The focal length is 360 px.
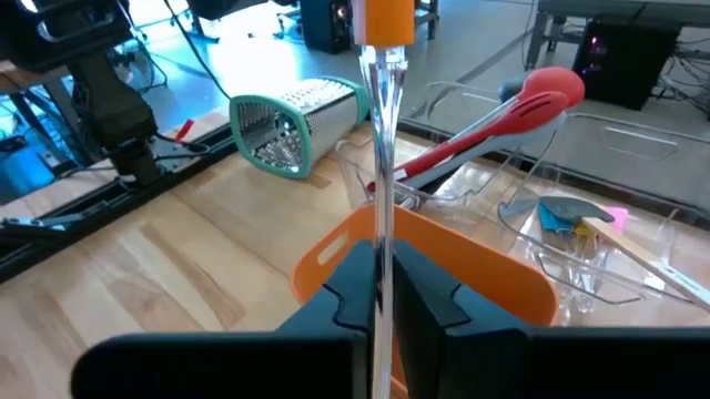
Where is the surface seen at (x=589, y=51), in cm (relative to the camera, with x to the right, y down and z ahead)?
(159.6, -97.4, 240.8)

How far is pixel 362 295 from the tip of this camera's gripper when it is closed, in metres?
0.04

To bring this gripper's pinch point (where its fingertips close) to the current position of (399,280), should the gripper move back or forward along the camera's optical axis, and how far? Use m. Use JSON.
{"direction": "back", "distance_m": 0.021}

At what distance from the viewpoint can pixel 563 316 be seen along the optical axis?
35.7 cm

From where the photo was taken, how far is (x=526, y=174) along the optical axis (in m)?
0.53

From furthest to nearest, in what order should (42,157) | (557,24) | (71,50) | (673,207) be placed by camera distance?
(557,24), (42,157), (673,207), (71,50)

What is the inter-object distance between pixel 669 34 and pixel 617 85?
373 mm

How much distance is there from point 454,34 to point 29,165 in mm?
3732

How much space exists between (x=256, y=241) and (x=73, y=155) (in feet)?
6.85

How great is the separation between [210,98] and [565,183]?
3.01m

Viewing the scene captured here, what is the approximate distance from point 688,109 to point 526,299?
2942 mm

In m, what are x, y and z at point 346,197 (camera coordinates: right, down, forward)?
(-0.009, 0.003, 0.521)

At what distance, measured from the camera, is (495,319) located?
0.06 metres

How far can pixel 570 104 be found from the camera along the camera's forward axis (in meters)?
0.46

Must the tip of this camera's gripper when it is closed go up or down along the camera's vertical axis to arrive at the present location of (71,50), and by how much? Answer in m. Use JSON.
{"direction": "up", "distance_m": 0.173}

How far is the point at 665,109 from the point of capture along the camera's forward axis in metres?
2.36

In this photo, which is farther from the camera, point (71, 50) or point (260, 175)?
point (260, 175)

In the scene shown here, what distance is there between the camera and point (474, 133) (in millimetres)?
463

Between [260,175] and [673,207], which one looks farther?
[260,175]

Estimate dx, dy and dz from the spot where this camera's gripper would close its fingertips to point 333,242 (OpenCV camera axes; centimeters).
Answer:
(-3.0, 2.8, 25.4)

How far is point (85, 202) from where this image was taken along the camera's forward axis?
0.53 metres

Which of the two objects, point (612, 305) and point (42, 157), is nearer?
point (612, 305)

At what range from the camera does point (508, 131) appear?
0.44 meters

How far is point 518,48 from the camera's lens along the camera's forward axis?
3384 mm

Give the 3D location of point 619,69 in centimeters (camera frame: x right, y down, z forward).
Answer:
(175.3, -83.3, 234.6)

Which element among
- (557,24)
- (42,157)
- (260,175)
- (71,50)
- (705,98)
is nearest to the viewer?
(71,50)

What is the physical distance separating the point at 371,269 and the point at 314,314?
24 millimetres
